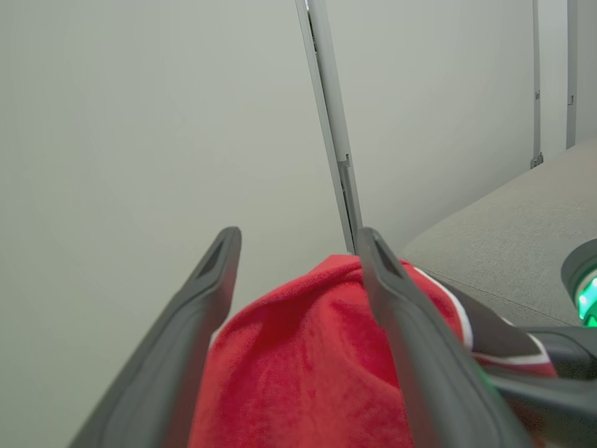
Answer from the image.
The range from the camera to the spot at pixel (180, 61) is 54.4 cm.
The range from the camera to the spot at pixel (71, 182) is 49.7 cm.
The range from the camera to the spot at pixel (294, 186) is 71.9 cm.
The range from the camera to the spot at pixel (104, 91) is 49.6 cm.
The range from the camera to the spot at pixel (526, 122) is 125.4 cm.
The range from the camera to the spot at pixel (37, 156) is 46.8 cm.
